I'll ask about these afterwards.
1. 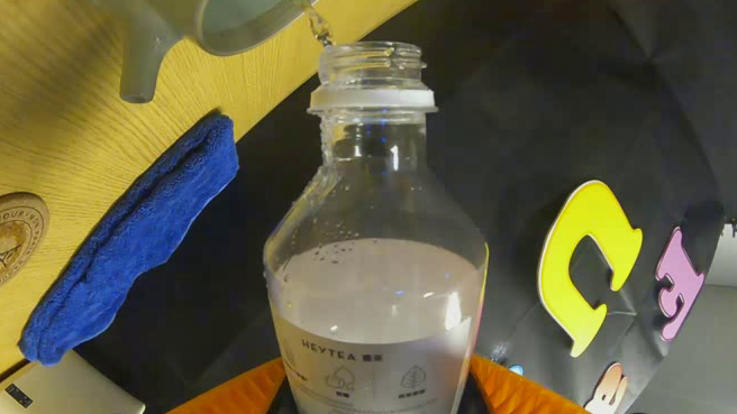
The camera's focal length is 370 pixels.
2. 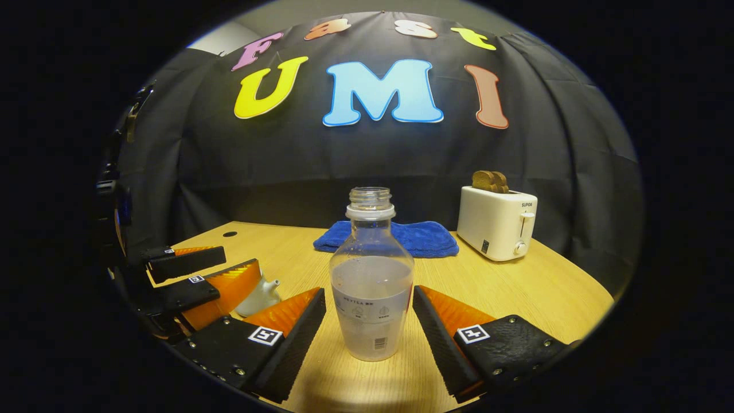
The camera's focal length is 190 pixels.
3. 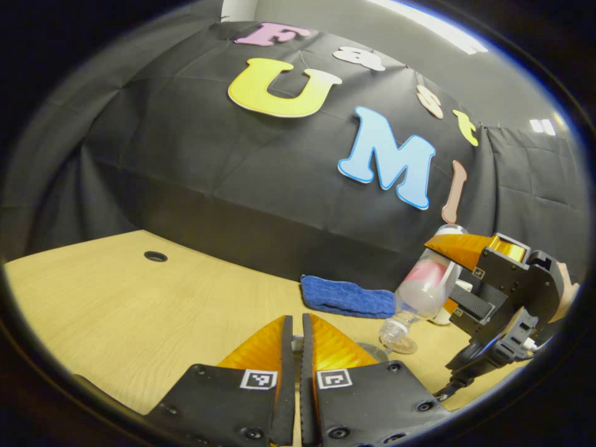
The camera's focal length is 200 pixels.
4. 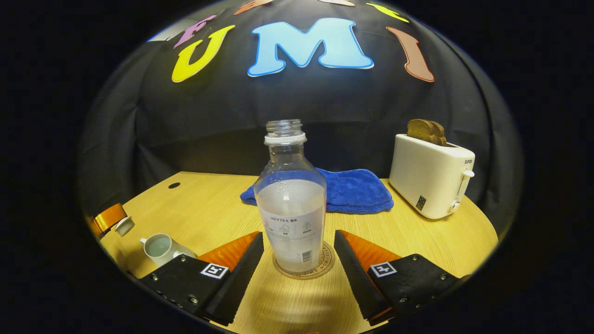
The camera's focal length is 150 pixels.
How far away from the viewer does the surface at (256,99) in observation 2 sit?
Roughly 0.444 m.

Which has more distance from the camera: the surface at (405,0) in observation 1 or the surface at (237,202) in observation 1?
The surface at (405,0) in observation 1 is deeper.

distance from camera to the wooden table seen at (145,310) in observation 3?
It's about 0.188 m away.

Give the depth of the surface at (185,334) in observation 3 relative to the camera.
0.185 m from the camera.

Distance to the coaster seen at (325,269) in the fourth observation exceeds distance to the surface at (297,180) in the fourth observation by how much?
The coaster seen at (325,269) in the fourth observation is 0.046 m farther back.

